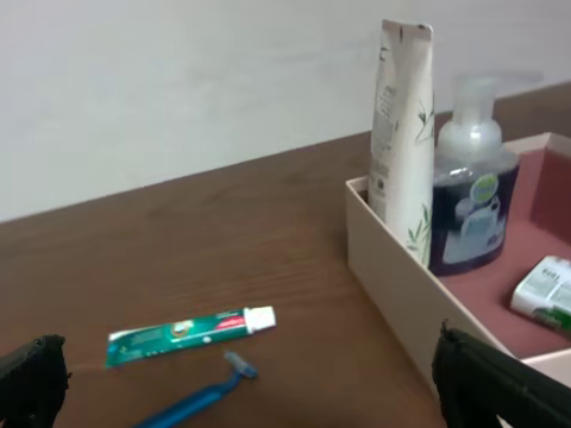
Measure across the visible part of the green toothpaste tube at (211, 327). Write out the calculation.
True size ≈ 14.4 cm
Endpoints: (108, 351), (273, 313)
Size in pixels = √((273 − 108)² + (351 − 313)²) = 169 px
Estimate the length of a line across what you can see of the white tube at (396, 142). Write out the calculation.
True size ≈ 4.3 cm
Endpoints: (371, 141), (433, 144)
Size in pixels = √((433 − 371)² + (144 − 141)²) = 62 px
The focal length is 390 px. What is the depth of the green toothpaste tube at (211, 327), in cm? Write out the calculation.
Distance = focal length × true size ÷ size in pixels = 390 × 14.4 ÷ 169 = 33.2 cm
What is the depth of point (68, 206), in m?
0.60
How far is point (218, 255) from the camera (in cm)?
42.4
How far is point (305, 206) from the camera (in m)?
0.48
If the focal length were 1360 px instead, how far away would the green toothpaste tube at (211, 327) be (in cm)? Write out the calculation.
Distance = focal length × true size ÷ size in pixels = 1360 × 14.4 ÷ 169 = 115.9 cm
